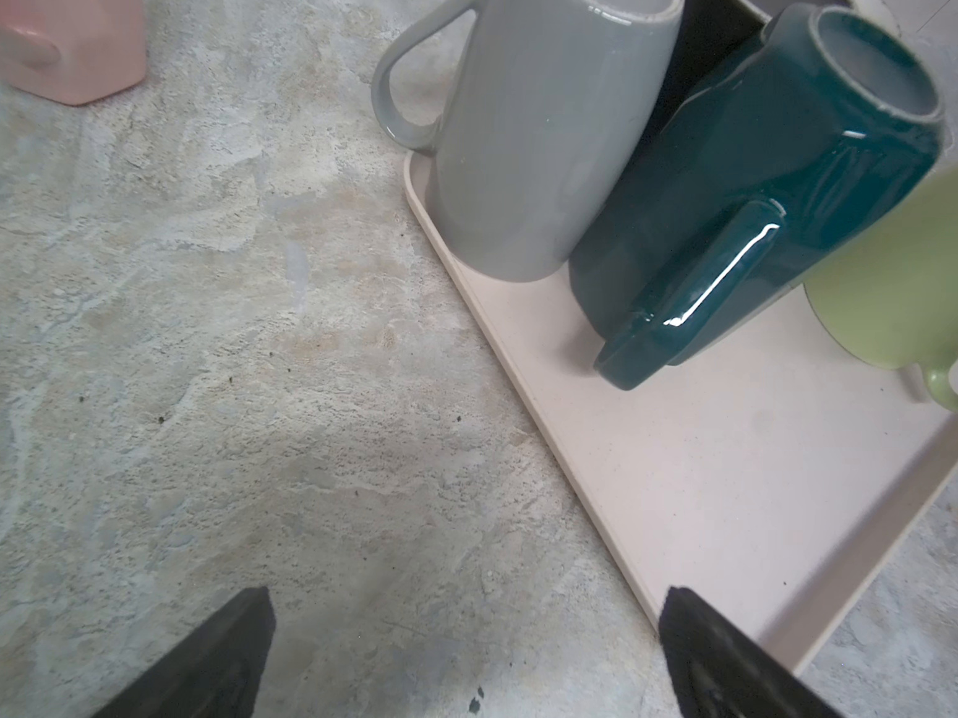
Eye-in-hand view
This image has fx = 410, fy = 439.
1. What's the minimum gripper opening that fits around the dark green mug? Give it in millimeters.
67 millimeters
2. What distance separates the dark green mug from the camera? Give it in millimeters.
118 millimeters
